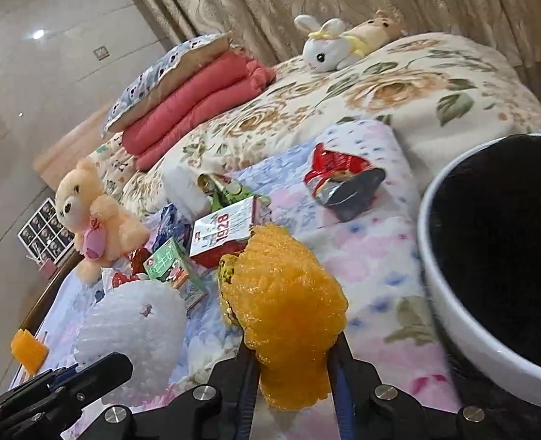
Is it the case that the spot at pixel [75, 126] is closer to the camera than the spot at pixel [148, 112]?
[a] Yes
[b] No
[b]
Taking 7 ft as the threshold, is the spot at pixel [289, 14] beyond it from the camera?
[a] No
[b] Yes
[a]
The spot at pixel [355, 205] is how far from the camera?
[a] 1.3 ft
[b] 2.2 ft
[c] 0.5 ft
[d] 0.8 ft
[d]
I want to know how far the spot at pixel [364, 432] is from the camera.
0.2 ft
